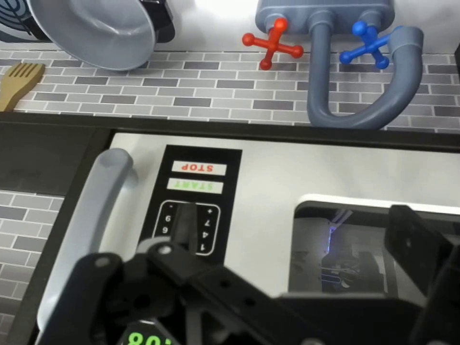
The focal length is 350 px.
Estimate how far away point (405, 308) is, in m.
0.09
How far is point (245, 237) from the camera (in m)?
0.18
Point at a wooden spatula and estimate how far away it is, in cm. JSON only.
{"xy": [24, 74], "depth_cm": 45.0}
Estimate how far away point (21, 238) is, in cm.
34.2
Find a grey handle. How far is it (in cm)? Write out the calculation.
Location: (111, 169)
Endpoints: (37, 320), (124, 150)
Apparent size = sqrt((124 - 37)**2 + (320 - 150)**2) = 191 px
Real size ~ 9.2 cm
Depth = focal length * real size / apparent size = 350 * 9.2 / 191 = 16.9 cm
